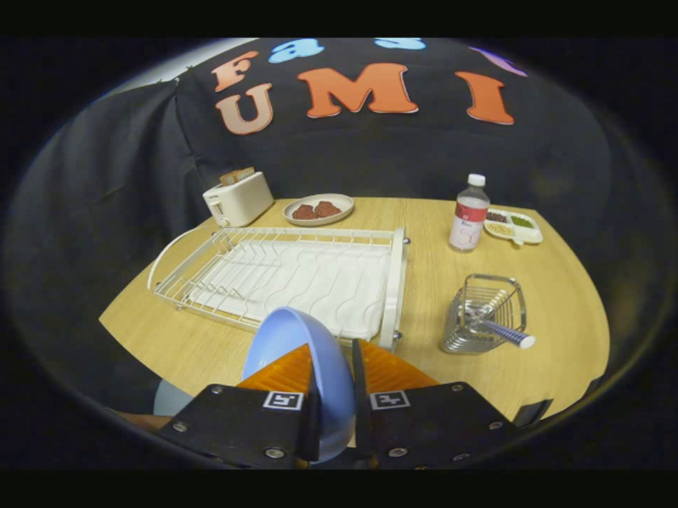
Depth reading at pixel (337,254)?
46.7 cm
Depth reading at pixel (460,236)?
41.5 cm
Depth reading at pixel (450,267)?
41.3 cm
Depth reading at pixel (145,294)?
44.0 cm
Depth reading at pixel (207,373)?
27.8 cm
